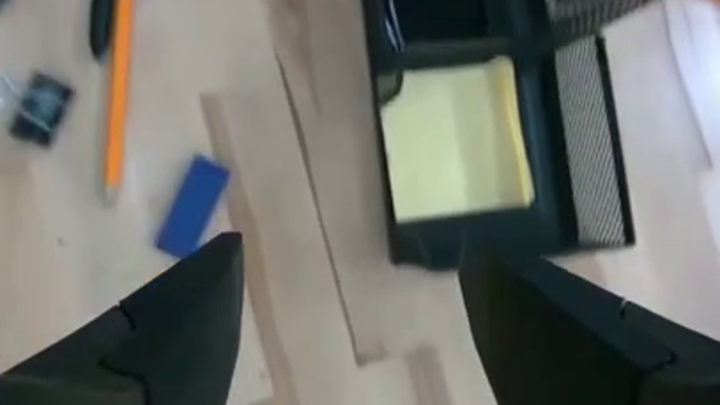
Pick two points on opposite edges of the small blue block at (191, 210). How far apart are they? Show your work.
True size ≈ 5.0 cm
Endpoints: (170, 253), (216, 161)
Apparent size = sqrt((216 - 170)^2 + (253 - 161)^2) = 103 px
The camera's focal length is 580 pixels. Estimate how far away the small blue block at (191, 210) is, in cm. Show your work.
Depth = focal length * true size / apparent size = 580 * 5.0 / 103 = 28.2 cm
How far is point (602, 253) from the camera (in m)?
0.32
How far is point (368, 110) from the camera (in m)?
0.30
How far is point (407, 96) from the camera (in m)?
0.30
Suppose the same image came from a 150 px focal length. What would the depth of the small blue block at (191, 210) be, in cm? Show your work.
Depth = focal length * true size / apparent size = 150 * 5.0 / 103 = 7.3 cm
